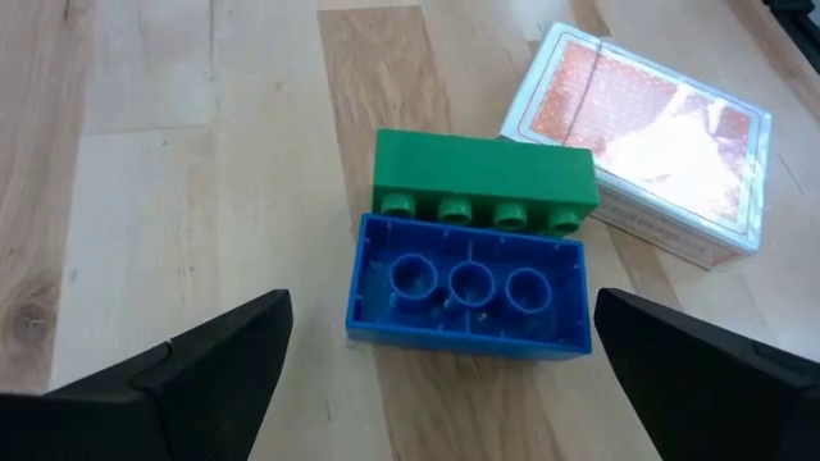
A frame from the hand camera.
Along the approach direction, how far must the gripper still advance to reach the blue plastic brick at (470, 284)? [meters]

0.006 m

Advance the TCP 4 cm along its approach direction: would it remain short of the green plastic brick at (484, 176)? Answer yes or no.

no

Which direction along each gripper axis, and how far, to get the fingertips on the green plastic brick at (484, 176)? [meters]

right 0.010 m; up 0.031 m; forward 0.018 m

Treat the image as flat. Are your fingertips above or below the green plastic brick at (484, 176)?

below

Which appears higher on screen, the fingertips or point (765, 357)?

the fingertips

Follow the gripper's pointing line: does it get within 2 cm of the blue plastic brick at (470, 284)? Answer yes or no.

yes

